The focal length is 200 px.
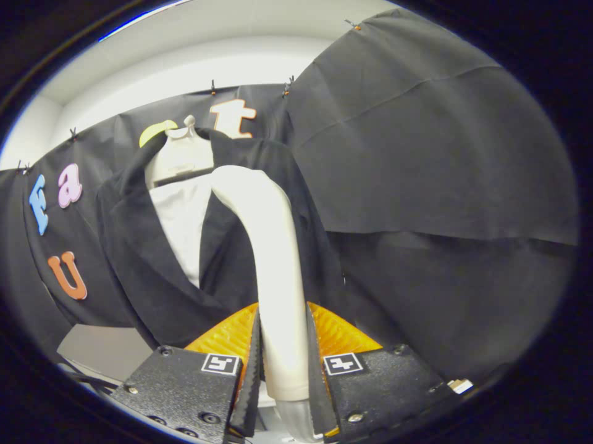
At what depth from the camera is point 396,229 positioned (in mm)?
457

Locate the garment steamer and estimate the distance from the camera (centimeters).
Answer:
(272,265), 12.1 centimeters

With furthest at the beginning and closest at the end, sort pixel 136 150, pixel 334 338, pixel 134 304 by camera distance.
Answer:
pixel 136 150, pixel 134 304, pixel 334 338

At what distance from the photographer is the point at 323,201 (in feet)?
2.282

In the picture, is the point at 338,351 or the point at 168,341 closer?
the point at 338,351

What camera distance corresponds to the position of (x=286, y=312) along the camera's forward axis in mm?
107

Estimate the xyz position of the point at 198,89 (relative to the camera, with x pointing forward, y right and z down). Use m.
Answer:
(0.663, -0.469, -0.760)

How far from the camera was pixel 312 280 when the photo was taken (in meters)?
0.350

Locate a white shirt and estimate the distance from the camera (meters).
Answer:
(183, 228), 0.284 meters

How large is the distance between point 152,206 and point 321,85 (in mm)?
670

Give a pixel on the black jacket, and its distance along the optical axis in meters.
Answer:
(133, 259), 0.241 meters

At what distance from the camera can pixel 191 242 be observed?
0.945 feet

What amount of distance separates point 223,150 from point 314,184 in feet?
1.524

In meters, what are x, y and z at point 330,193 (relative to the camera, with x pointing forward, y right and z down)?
(0.655, 0.115, -0.108)

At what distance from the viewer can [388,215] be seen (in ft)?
1.540

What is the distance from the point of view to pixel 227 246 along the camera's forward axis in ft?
0.982

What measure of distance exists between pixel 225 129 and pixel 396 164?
2.307 ft

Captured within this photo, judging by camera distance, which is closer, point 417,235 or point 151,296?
point 151,296

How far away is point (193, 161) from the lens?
30.1 centimetres

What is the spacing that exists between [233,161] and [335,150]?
0.389m

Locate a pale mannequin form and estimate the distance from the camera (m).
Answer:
(176, 157), 0.291 m
